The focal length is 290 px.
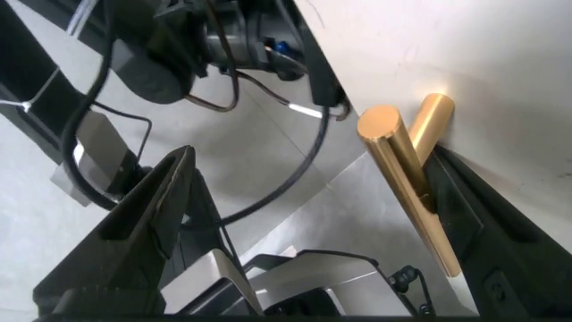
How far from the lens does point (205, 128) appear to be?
0.633m

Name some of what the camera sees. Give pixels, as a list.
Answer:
- handle [407, 174]

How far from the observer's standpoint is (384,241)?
76.0cm

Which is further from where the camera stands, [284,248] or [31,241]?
[284,248]

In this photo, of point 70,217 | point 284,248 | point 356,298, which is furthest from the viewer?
point 284,248

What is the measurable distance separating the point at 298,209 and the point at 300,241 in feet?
0.330

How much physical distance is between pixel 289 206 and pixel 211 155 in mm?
336

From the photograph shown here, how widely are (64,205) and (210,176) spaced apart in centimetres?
32.0

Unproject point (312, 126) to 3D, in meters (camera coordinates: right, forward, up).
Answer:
(0.065, 0.725, 0.085)

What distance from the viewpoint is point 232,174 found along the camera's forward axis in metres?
0.744

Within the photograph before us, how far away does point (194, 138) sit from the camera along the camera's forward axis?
64.3 cm

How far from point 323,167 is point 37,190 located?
671 mm

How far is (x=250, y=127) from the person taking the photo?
0.666 meters

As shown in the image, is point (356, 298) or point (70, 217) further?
point (70, 217)

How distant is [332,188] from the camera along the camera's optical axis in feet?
2.987

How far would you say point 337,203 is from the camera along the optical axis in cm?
89.2

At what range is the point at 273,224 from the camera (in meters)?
0.941

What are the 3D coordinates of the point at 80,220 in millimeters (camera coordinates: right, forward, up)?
(-478, 676, -139)
